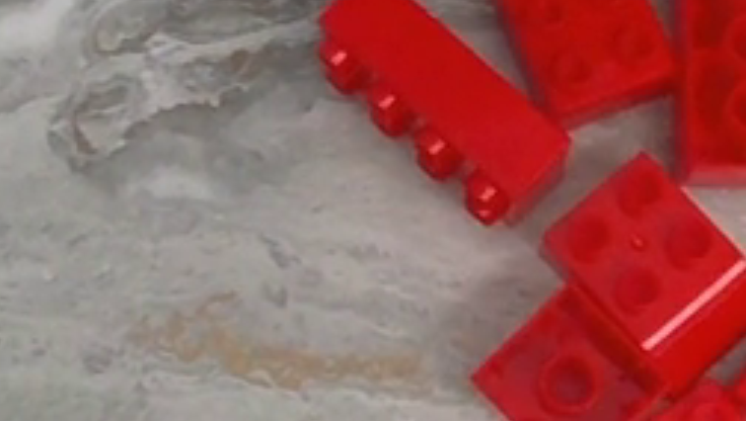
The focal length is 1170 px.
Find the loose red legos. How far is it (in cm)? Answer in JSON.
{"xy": [688, 277], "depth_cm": 26.1}
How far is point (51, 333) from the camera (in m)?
0.293
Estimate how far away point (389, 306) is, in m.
0.286
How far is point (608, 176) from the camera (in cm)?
26.9
